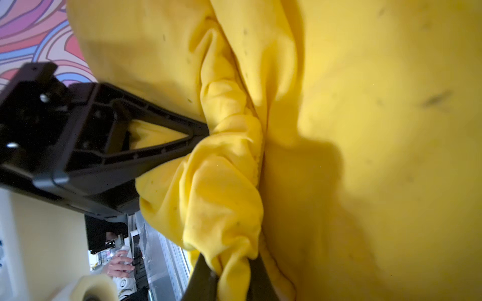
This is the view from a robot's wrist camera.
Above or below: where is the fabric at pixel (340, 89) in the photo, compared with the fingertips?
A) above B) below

A) above

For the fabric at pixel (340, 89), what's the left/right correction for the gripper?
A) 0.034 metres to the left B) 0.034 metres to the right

B) 0.034 metres to the right

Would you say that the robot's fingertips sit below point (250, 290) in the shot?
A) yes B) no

B) no

